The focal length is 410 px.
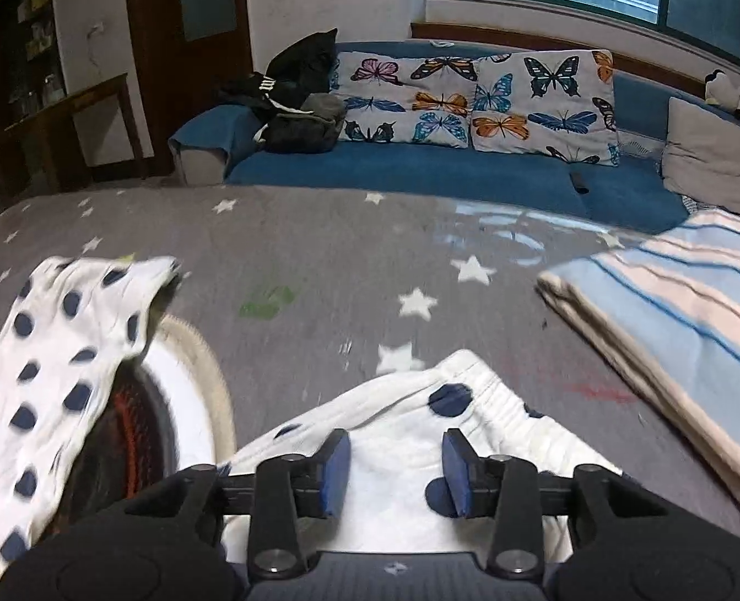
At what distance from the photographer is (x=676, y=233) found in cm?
25.0

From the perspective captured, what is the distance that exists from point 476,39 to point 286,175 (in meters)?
1.259

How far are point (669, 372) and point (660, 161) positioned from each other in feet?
5.594

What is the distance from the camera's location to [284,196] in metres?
0.368

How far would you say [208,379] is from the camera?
204 millimetres

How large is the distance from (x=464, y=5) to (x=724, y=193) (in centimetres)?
158.7

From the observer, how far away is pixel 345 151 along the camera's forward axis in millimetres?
1347

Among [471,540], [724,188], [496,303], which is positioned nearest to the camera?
[471,540]

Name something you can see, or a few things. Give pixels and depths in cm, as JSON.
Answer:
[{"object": "blue sofa", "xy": [451, 170], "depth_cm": 120.6}]

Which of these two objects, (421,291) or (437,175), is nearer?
(421,291)

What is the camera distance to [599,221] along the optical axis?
3.243 ft

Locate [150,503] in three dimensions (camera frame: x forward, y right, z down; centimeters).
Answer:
(6.9, -4.7, 4.1)

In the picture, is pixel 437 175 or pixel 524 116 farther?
pixel 524 116

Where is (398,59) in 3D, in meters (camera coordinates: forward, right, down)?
(1.466, 0.100, -0.985)

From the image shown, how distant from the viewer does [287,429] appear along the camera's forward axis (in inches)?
6.52

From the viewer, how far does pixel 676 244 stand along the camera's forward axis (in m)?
0.235

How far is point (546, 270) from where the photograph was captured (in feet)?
0.859

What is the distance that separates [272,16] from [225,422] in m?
2.114
